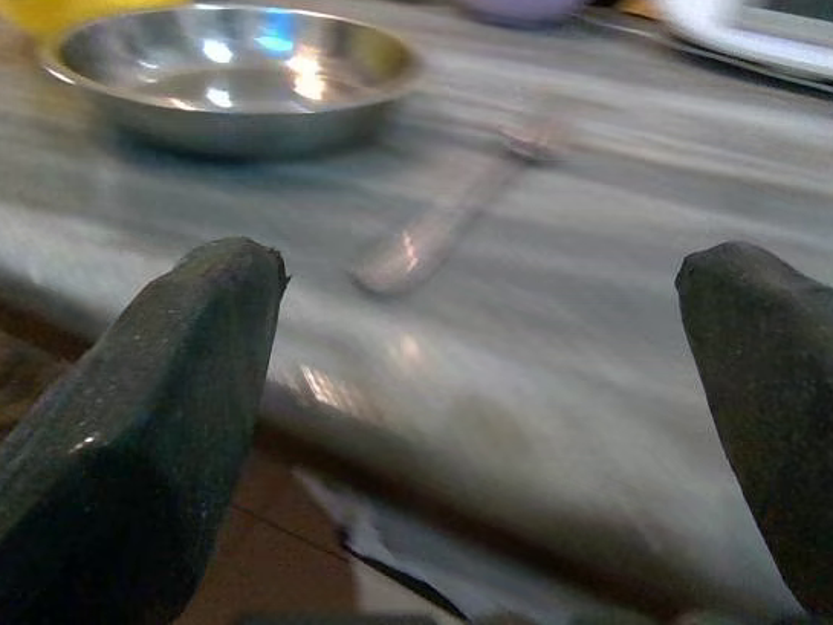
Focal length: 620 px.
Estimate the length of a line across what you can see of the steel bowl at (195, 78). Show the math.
True size ≈ 13.7 cm
Edges: (47, 68), (405, 93)
Size in the image = √((405 − 47)² + (93 − 68)²) = 359 px
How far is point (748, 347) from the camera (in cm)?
8.0
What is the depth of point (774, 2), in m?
0.415
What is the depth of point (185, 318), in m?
0.068
